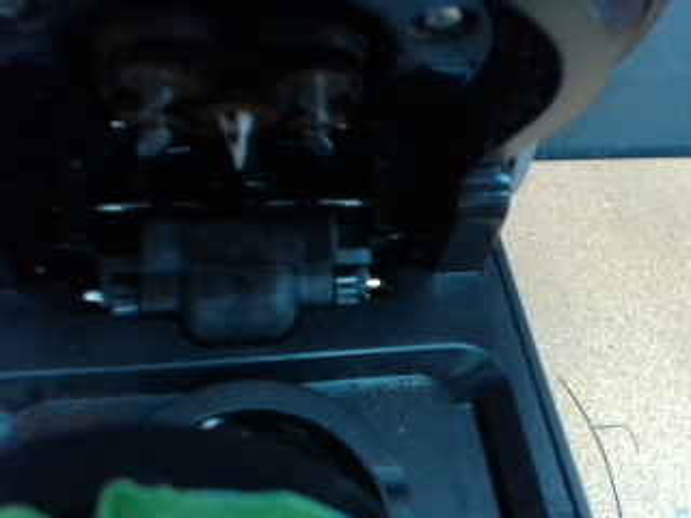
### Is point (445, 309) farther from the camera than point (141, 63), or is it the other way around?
Depth comparison of point (445, 309) and point (141, 63): the farther is point (445, 309).

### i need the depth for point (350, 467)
In this image, the depth of point (350, 467) is roughly 12.2 cm.

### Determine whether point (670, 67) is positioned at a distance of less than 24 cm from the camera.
no

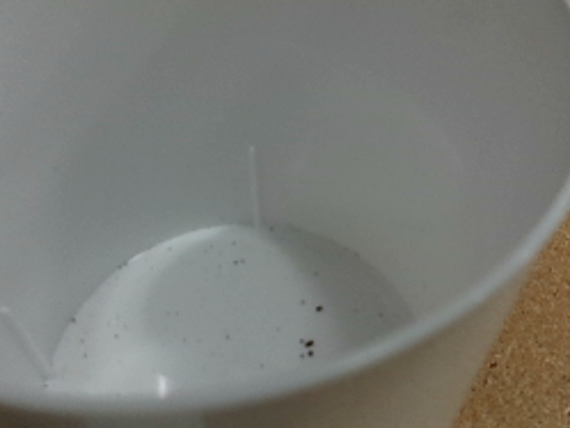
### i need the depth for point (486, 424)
In this image, the depth of point (486, 424) is roughly 22.1 cm.

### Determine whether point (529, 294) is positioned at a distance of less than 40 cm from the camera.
yes

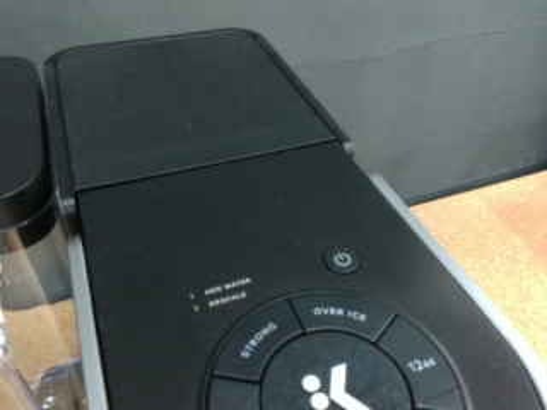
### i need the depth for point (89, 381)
In this image, the depth of point (89, 381) is roughly 13.8 cm.

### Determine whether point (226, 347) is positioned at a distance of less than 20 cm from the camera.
yes

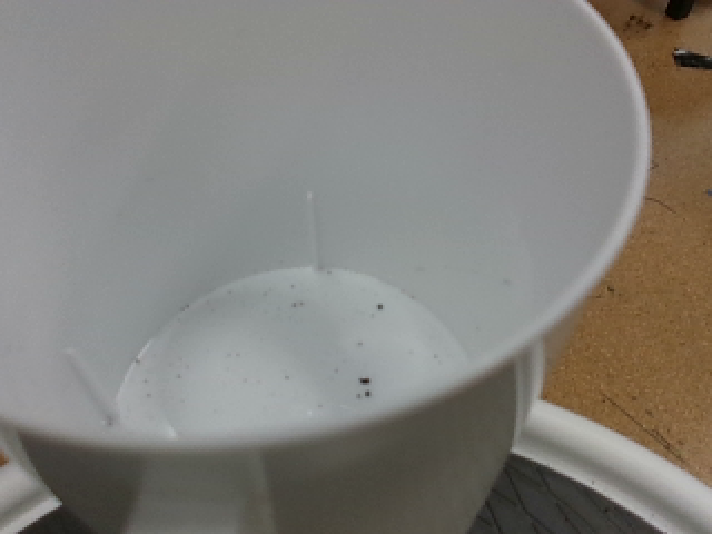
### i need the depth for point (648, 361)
In this image, the depth of point (648, 361) is roughly 45.5 cm.

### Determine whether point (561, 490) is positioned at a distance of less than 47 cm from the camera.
yes

